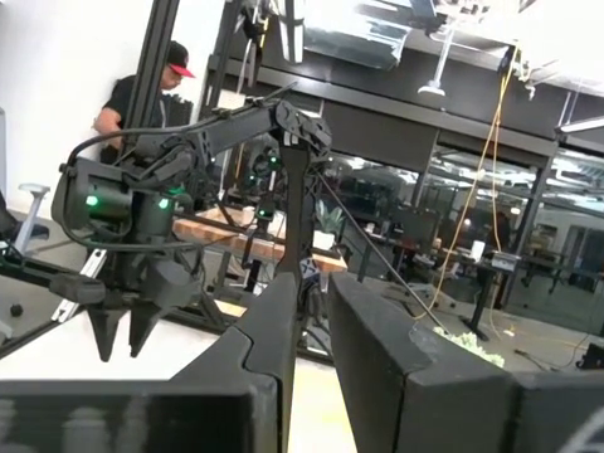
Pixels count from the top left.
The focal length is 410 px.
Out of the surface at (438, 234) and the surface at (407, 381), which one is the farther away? The surface at (438, 234)
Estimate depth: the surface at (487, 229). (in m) 3.72 meters
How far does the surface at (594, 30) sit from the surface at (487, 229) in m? 1.65 meters
